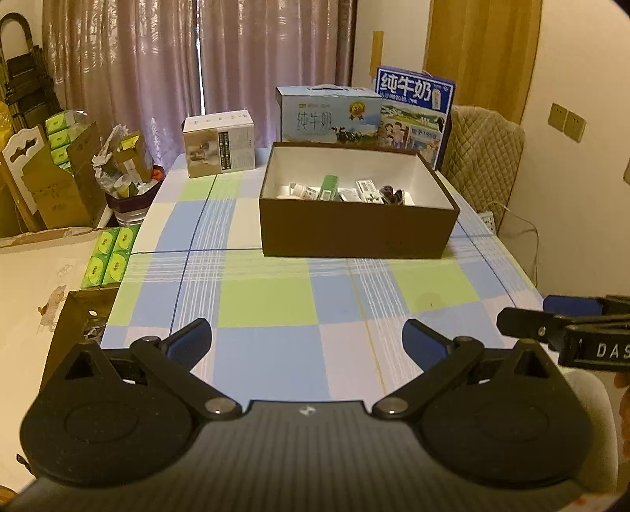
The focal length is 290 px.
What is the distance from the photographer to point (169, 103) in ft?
4.637

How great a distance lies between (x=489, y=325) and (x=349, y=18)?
1.587m

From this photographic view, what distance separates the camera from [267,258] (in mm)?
525

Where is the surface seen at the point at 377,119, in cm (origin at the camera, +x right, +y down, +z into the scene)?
(19.3, -36.5, 74.7)

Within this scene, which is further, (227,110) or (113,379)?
(227,110)

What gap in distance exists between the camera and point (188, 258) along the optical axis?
51.2cm

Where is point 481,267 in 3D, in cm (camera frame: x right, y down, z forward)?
(35.0, 3.3, 52.0)

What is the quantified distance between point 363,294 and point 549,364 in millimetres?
410

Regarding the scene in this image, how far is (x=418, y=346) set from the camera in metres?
0.114

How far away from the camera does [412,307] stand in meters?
0.448

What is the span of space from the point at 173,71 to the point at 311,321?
159.7cm

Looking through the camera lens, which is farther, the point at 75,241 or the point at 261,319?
the point at 75,241

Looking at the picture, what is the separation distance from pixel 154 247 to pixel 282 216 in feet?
0.903

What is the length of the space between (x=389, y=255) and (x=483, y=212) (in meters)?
0.774

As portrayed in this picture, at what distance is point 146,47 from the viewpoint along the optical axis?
1146 mm

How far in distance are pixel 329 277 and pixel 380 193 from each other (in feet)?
0.831

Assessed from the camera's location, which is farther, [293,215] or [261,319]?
[293,215]

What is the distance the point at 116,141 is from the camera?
1032 millimetres

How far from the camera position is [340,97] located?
0.683m

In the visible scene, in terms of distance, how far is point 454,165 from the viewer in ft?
2.980

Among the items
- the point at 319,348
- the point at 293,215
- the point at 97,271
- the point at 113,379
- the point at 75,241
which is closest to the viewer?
the point at 113,379

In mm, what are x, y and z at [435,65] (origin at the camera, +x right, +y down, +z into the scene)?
(406, -588, 735)

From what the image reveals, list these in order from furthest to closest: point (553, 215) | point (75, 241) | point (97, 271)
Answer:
1. point (75, 241)
2. point (553, 215)
3. point (97, 271)
